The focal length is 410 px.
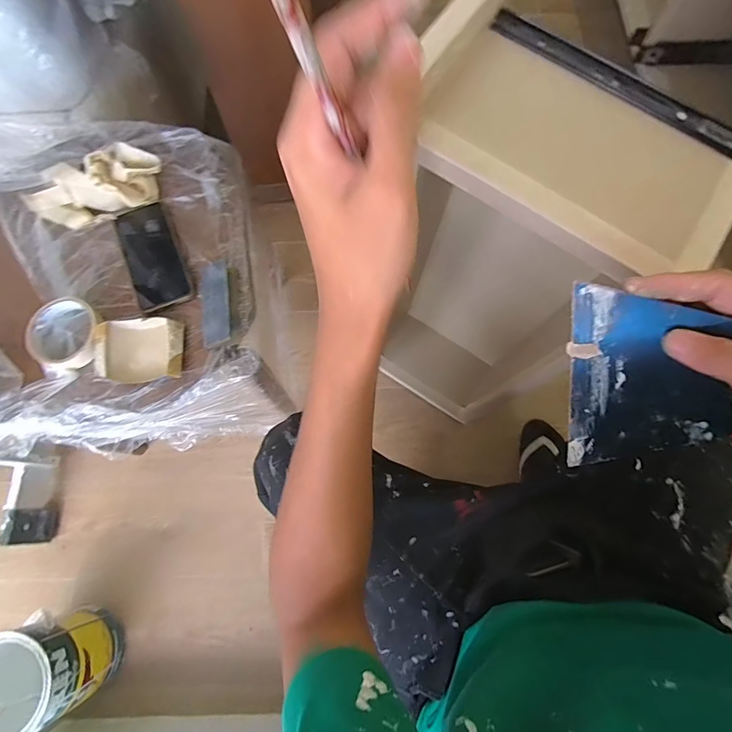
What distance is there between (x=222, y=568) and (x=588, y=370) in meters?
0.876

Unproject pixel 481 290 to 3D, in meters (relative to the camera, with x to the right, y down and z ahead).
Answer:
(0.198, -0.126, 0.706)

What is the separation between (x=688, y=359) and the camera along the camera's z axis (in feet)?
0.825

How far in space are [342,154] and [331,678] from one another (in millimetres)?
302

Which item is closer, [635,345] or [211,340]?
[635,345]

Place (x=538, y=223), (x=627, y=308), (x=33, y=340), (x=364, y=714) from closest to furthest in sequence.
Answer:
(x=364, y=714), (x=627, y=308), (x=538, y=223), (x=33, y=340)

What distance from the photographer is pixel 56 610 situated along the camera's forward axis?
80.8 cm

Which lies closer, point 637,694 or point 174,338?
point 637,694

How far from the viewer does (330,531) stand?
28.1cm

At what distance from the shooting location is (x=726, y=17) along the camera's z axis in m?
0.871

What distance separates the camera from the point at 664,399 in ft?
0.918

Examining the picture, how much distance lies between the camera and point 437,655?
1.500 feet

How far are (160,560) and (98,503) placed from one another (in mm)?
189

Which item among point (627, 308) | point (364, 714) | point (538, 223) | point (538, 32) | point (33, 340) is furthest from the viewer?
point (33, 340)

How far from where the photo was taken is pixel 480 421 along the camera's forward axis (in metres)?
0.895

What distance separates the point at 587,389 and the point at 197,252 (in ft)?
1.714

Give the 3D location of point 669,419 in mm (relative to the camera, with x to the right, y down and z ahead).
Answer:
(212, 38, 283)

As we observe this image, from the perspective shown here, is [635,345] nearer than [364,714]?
No

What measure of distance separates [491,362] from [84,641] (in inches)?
37.30

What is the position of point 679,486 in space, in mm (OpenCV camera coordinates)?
(375, 145, 480)

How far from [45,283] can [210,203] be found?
252 mm

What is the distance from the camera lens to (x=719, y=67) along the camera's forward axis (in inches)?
36.63

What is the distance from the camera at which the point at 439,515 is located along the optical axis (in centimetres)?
49.9
